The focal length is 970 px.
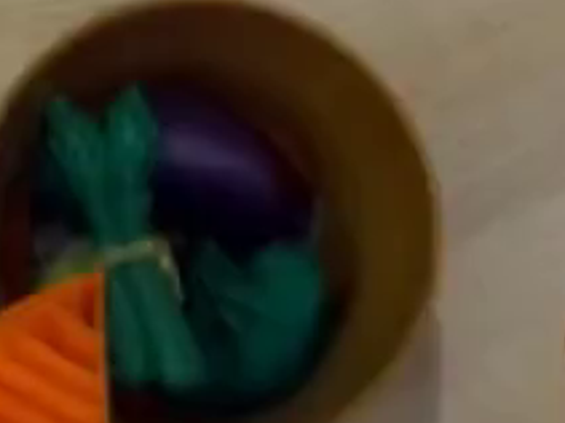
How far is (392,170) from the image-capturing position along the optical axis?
33.3cm

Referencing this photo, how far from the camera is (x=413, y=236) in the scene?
0.323m

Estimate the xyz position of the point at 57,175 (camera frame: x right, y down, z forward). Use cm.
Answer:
(-7.9, -1.3, 34.1)

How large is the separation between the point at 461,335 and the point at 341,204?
0.090 meters

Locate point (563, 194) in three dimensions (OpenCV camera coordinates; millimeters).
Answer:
(114, -6, 433)

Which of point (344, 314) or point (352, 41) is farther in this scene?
point (352, 41)

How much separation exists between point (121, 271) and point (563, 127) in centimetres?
20.7

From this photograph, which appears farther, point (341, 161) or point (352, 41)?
point (352, 41)

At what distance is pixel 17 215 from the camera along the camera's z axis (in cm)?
33.3

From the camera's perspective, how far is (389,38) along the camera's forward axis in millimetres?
435

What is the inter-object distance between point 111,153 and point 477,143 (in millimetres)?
167

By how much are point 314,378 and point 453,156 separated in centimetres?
12.5

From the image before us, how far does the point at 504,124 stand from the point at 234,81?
0.134m

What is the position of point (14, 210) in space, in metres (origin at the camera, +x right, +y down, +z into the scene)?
(-0.092, -0.001, 0.330)

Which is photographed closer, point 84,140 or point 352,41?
point 84,140

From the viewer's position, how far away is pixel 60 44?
0.314 m

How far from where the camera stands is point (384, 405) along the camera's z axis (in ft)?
1.298

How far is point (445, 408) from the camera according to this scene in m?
0.400

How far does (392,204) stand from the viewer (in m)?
0.334

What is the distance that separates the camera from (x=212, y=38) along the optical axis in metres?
0.343

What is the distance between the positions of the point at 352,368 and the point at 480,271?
0.105 metres
